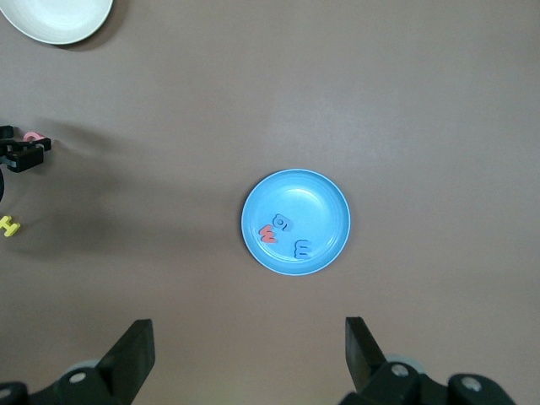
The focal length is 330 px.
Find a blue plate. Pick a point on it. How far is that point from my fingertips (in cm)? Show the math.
Where the fingertips would meet: at (250, 322), depth ≈ 16.4 cm
Blue plate: at (295, 214), depth ≈ 60.9 cm
Ahead = object depth - fingertip depth = 60.9 - 16.4 = 44.5 cm
Right of the fingertips ≈ 5.6 cm
Down from the fingertips ≈ -4.0 cm
Straight-line distance = √(ahead² + right² + down²) = √(44.5² + 5.6² + (-4.0)²) = 45.0 cm
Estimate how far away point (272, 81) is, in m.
0.580
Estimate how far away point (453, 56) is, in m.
0.578
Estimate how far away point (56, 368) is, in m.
0.654
